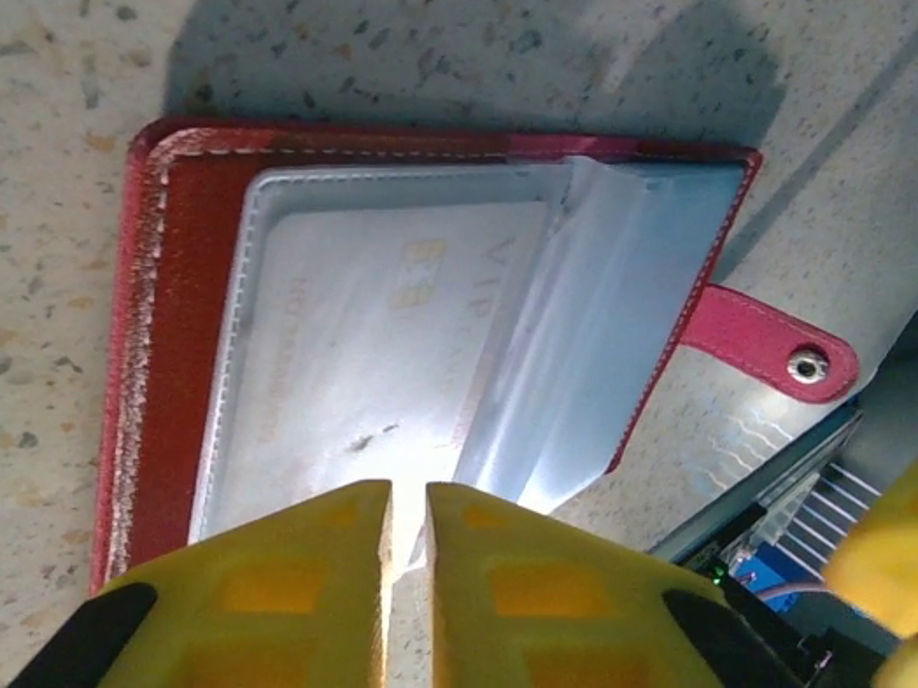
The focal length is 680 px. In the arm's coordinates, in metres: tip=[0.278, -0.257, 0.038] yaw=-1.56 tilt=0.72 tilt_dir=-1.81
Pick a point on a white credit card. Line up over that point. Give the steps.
White credit card: pixel (370, 329)
Where the gripper would land: (325, 430)
Error right in the image ≈ 0.010 m
Error up in the image ≈ 0.015 m
Image right, in the arm's axes = (cos(yaw), sin(yaw)) = (cos(-1.56), sin(-1.56)) = (0.011, -1.000)
Image up, in the arm's axes = (-sin(yaw), cos(yaw)) = (1.000, 0.011)
Move = error right * image right + error up * image up = 0.010 * (0.011, -1.000) + 0.015 * (1.000, 0.011) = (0.015, -0.010) m
New position = tip + move = (0.278, -0.257) + (0.015, -0.010) = (0.293, -0.267) m
Length of the move = sqrt(0.015^2 + (-0.010)^2) = 0.018 m
Lined up to begin with (within 0.02 m)? 0.018 < 0.02, so yes
